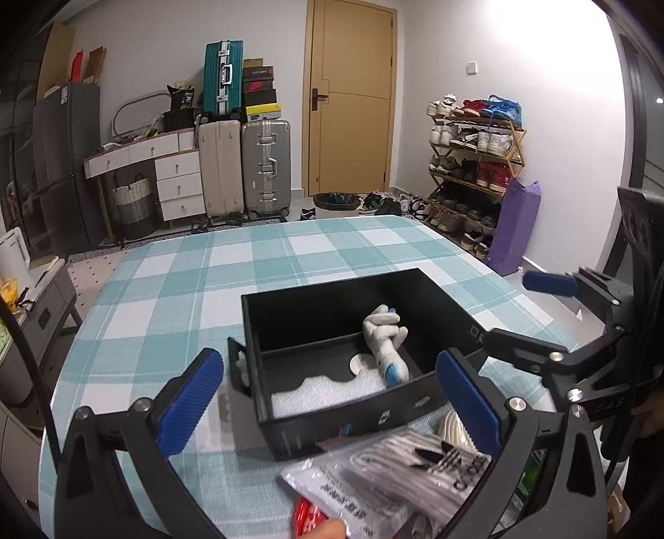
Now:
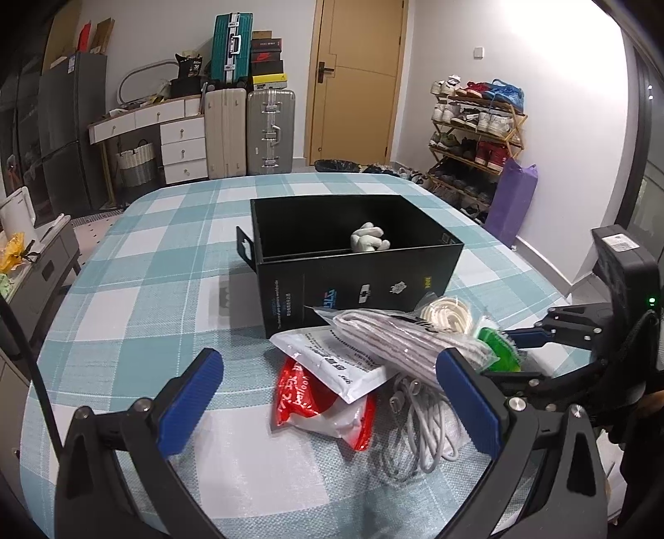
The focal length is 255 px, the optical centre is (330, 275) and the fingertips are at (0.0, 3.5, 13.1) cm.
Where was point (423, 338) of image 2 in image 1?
[451, 492]
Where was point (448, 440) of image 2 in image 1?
out of view
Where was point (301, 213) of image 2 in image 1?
[303, 302]
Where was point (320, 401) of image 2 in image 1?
out of view
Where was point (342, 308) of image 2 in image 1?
[359, 435]
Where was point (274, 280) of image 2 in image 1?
[280, 430]
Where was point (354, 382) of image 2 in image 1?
[376, 532]
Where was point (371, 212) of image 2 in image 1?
[385, 290]
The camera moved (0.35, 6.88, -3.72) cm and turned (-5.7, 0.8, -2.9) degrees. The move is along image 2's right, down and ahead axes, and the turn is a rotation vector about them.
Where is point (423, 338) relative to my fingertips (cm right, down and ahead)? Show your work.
Same point in image 1: (451, 492)
Lens distortion: too large to triangulate
Depth by eye: about 13.2 cm
Right of the camera: about 5.2 cm
Down from the camera: about 3.5 cm
From the fingertips = (right, down, depth) - fingertips = (5.2, 3.5, 13.2) - (0.0, 3.5, 13.1) = (5.2, 0.0, 0.1) cm
Between the fingers? no
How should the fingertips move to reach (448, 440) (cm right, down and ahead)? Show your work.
Same point in image 1: out of view, so can't triangulate
Depth by eye: about 12.9 cm
Right of the camera: about 7.8 cm
Down from the camera: about 10.9 cm
From the fingertips = (right, down, depth) - fingertips = (7.8, 10.9, 12.9) - (0.0, 3.5, 13.1) = (7.8, 7.4, -0.2) cm
Between the fingers? no
